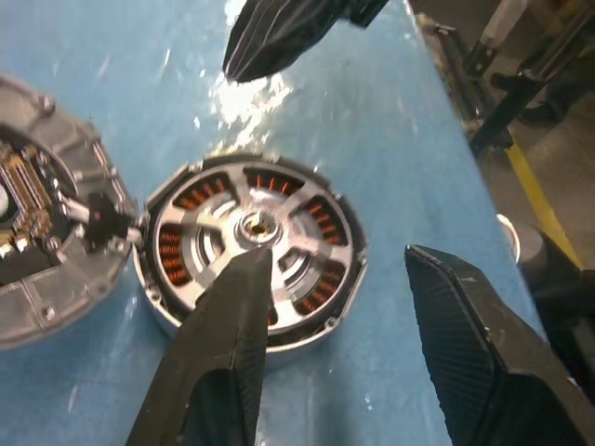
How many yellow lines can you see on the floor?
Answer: There is one yellow line on the floor.
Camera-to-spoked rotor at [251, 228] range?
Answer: Roughly 6.0 inches.
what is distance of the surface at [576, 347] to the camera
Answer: I'd estimate 9.8 inches.
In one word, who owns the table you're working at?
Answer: Unknown
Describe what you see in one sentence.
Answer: A round metal motor with orange coils sits on a shiny blue surface beside an open grey metal housing, with black gripper fingers in the foreground.
